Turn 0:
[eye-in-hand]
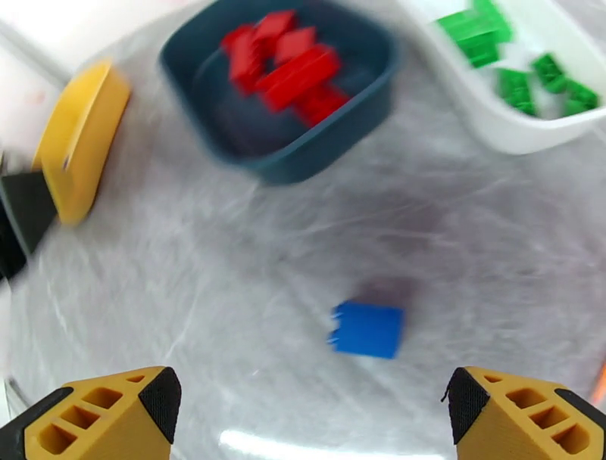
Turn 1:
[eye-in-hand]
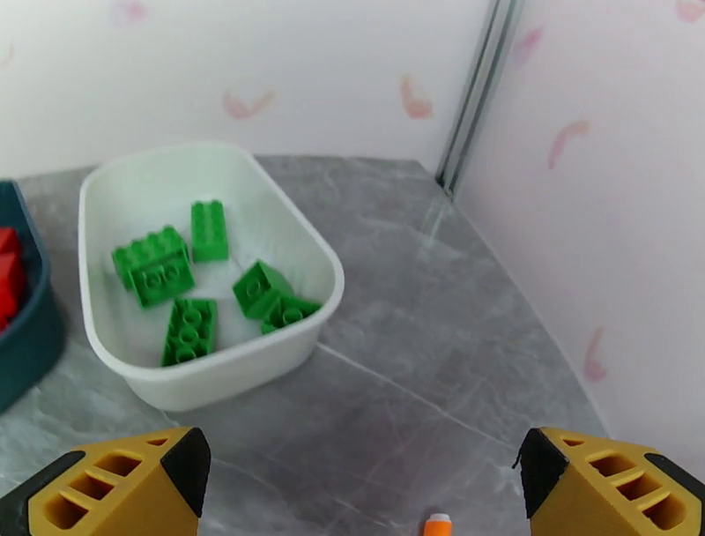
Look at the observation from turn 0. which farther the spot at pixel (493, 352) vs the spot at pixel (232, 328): the spot at pixel (232, 328)
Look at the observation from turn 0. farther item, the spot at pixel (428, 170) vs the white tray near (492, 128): the spot at pixel (428, 170)
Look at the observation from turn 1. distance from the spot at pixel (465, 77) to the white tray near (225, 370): 18.8 in
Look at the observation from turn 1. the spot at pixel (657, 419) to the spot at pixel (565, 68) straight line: 14.7 in
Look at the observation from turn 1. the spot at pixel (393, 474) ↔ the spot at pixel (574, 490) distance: 6.3 in
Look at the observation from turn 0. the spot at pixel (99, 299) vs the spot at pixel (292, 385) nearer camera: the spot at pixel (292, 385)
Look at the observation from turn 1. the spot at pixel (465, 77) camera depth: 17.9 in
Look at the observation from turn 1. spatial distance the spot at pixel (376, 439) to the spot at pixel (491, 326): 6.0 in
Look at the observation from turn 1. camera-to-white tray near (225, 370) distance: 7.0 in
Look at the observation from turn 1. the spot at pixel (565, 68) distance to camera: 12.4 in
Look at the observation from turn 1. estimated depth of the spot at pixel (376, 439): 8.6 in
